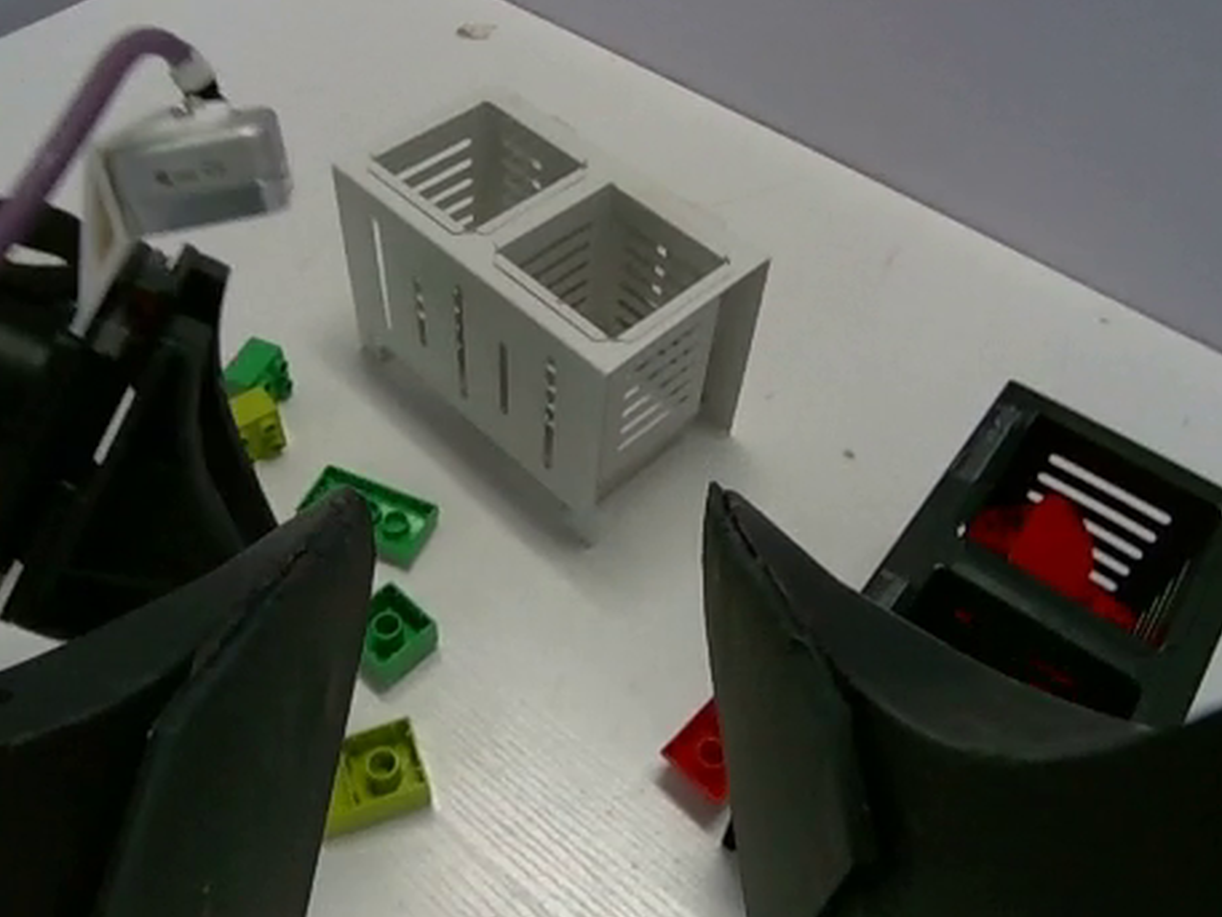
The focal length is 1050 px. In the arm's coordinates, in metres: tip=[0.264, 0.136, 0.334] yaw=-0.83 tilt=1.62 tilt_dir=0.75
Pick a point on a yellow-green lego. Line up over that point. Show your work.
Yellow-green lego: at (263, 421)
Spot straight below the gripper: below the picture
Error right in the picture ≈ -0.150 m
Error up in the picture ≈ 0.259 m
Picture right, in the arm's axes = (cos(yaw), sin(yaw)) = (cos(-0.83), sin(-0.83)) = (0.675, -0.738)
Picture up, in the arm's axes = (-sin(yaw), cos(yaw)) = (0.738, 0.675)
Move = error right × picture right + error up × picture up = -0.150 × (0.675, -0.738) + 0.259 × (0.738, 0.675) = (0.090, 0.286) m
Target = tip + move = (0.264, 0.136) + (0.090, 0.286) = (0.354, 0.422) m
Distance to move = √(0.090² + 0.286²) = 0.300 m
Lined up before moving (within 0.02 m)? 0.300 ≥ 0.02, so no
